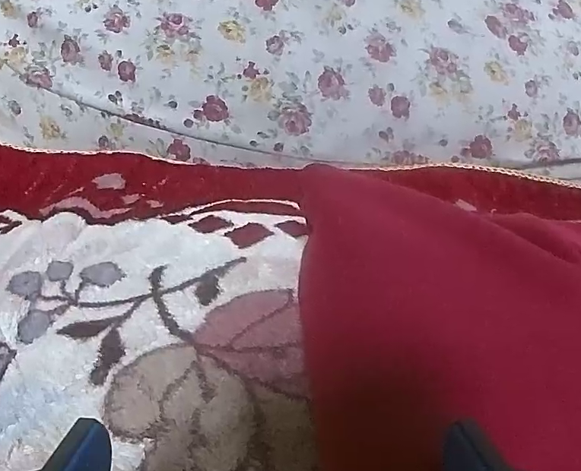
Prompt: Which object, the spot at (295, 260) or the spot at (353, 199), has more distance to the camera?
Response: the spot at (295, 260)

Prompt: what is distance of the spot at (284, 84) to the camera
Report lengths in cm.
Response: 42.2 cm

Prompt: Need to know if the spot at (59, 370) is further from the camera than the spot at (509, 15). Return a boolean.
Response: false

